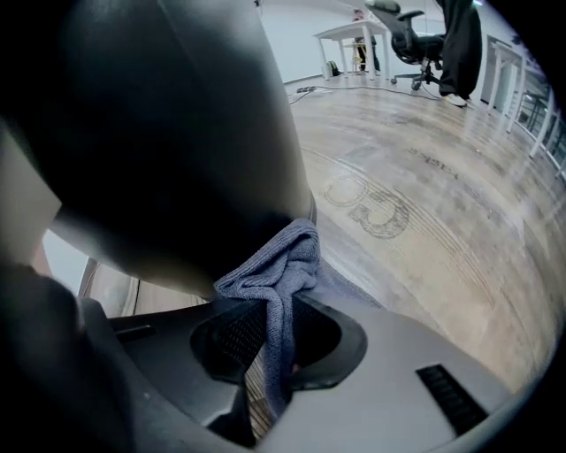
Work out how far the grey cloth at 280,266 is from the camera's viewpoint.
It's about 10.3 centimetres away.
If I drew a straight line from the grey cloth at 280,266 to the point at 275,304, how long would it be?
I'd say 2.9 centimetres.
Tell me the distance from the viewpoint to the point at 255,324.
Around 7.9 centimetres.
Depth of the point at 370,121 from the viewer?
It's roughly 26.2 centimetres from the lens.
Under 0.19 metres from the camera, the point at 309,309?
yes
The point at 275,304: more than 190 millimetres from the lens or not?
no
